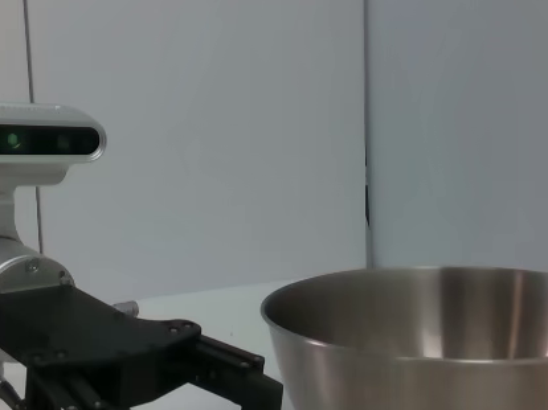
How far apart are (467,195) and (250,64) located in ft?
0.919

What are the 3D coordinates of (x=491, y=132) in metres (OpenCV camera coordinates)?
(0.215, -0.072, 0.802)

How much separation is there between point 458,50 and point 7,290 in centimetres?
57.9

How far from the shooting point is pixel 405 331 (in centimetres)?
54.3

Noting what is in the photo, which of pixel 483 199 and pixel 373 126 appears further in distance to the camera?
pixel 373 126

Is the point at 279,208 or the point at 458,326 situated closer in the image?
the point at 458,326

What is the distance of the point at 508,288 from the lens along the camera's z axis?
522 mm

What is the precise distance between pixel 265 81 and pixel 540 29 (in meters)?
0.312

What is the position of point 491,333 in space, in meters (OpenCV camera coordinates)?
(0.139, 0.082, 0.523)

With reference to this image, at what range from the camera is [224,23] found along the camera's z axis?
2.906 ft

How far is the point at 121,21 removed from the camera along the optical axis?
83.9 centimetres

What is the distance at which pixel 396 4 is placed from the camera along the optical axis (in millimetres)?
905

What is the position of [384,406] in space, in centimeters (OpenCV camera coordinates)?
(5.4, 9.8, 39.8)

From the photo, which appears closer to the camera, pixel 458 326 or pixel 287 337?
pixel 287 337

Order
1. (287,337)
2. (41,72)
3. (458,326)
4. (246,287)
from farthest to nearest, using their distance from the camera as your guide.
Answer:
(246,287)
(41,72)
(458,326)
(287,337)

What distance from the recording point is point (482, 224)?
32.75 inches

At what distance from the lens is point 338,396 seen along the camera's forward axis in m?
0.414

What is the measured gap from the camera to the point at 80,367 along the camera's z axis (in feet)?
1.052

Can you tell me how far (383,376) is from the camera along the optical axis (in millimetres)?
394

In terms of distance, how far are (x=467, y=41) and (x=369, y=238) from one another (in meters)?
0.294

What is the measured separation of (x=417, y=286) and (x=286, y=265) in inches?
16.51

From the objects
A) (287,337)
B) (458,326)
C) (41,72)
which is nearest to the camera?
(287,337)

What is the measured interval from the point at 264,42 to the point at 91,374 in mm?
641
